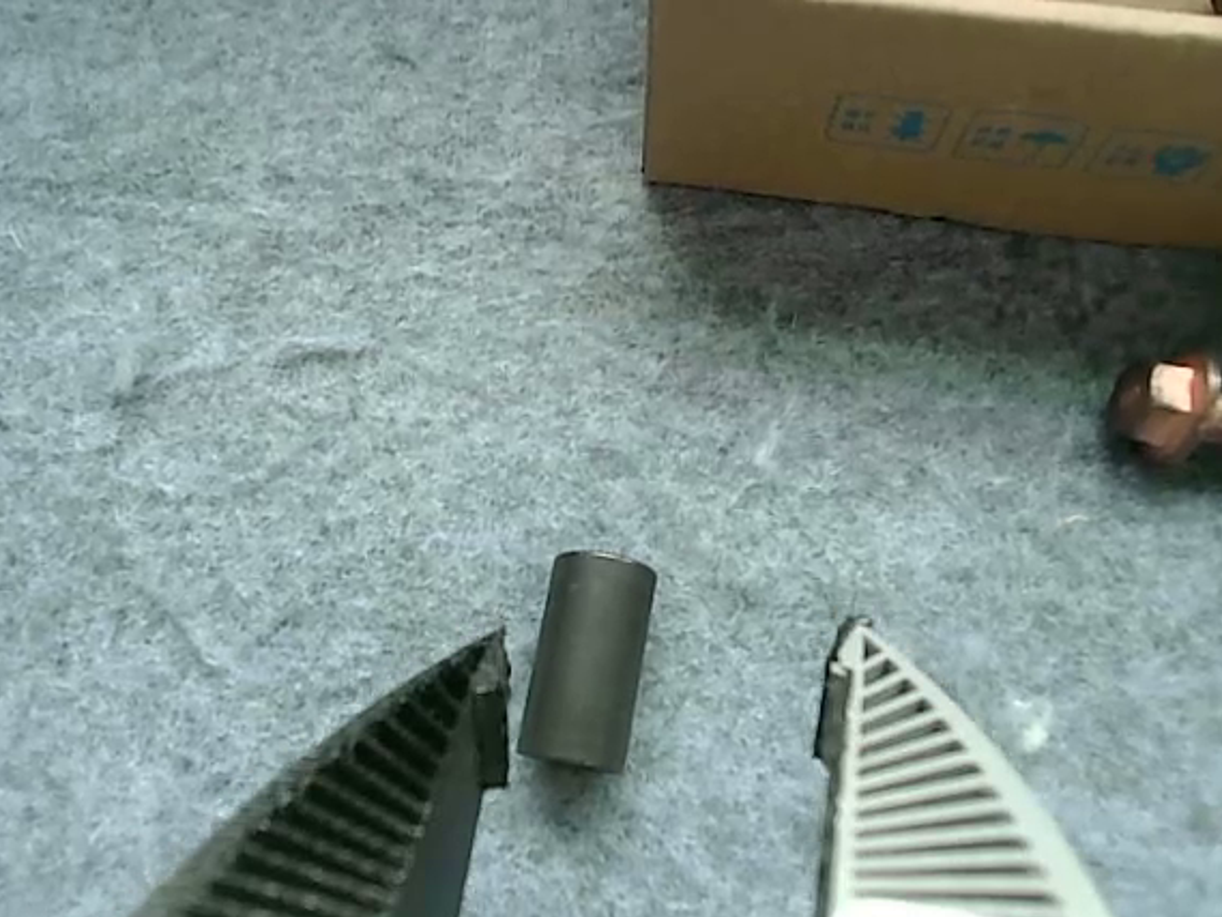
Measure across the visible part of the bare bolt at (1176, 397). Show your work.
Real size ≈ 1.7 cm
Edges: (1169, 358), (1187, 456)
Apparent size = √((1187 - 1169)² + (456 - 358)²) = 100 px
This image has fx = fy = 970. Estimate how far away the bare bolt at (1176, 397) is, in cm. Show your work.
Distance = focal length · real size / apparent size = 970 · 1.7 / 100 = 16.5 cm
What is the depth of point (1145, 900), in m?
0.153
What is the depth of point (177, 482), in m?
0.183
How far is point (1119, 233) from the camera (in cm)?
18.3
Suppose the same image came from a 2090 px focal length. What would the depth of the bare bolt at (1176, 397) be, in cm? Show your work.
Distance = focal length · real size / apparent size = 2090 · 1.7 / 100 = 35.5 cm
